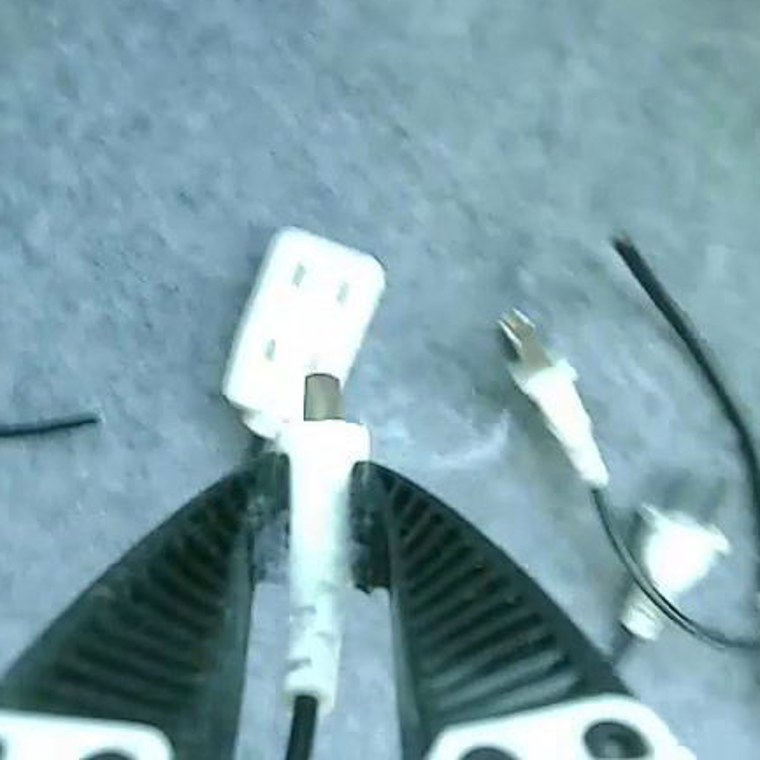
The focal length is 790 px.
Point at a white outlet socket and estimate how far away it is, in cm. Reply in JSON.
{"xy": [308, 322], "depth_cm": 21.0}
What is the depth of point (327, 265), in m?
0.209
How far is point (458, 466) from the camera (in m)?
0.236
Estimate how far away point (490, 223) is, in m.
0.222
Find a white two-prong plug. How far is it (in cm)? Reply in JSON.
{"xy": [315, 523], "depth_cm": 12.5}
